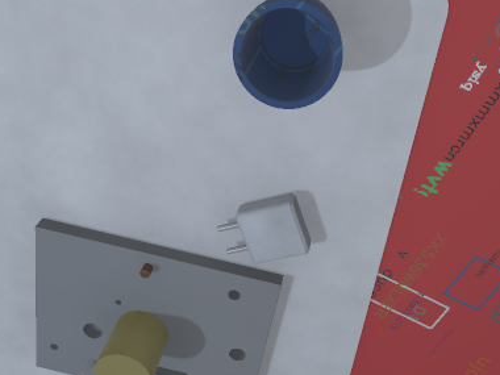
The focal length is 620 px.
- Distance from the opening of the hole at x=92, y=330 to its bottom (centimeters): 1cm
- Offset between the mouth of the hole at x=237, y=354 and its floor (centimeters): 1cm
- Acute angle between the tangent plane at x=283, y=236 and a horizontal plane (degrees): 0°
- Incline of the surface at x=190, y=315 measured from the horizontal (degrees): 0°
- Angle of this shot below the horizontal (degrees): 61°
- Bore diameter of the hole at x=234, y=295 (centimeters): 1cm
